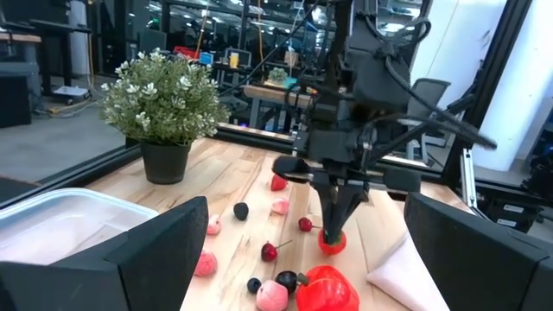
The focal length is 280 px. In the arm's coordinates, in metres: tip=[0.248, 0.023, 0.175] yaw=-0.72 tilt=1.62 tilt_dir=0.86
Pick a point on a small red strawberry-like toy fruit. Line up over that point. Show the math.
Small red strawberry-like toy fruit: at (333, 242)
Where the gripper would land: below the image
Offset right in the image ≈ 0.086 m
Offset up in the image ≈ 0.215 m
Image right, in the arm's axes = (cos(yaw), sin(yaw)) = (cos(-0.72), sin(-0.72)) = (0.752, -0.659)
Image up, in the arm's axes = (-sin(yaw), cos(yaw)) = (0.659, 0.752)
Move = offset right × image right + offset up × image up = 0.086 × (0.752, -0.659) + 0.215 × (0.659, 0.752) = (0.206, 0.105) m
Goal = tip + move = (0.248, 0.023) + (0.206, 0.105) = (0.454, 0.128) m
Length of the move = √(0.206² + 0.105²) = 0.231 m
Lined up already (within 0.02 m)? 0.231 ≥ 0.02, so no
